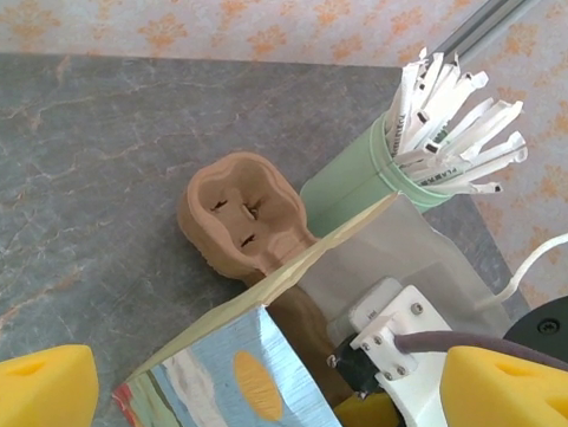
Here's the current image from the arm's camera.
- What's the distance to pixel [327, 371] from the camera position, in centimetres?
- 31.9 centimetres or so.
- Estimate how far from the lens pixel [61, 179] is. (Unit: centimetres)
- 42.8 centimetres, roughly.
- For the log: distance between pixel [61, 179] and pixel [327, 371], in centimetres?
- The distance is about 29.7 centimetres.
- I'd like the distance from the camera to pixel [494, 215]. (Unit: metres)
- Roughly 0.773 metres from the viewpoint.
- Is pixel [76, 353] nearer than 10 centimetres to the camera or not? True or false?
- True.
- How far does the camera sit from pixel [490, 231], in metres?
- About 0.780 metres.
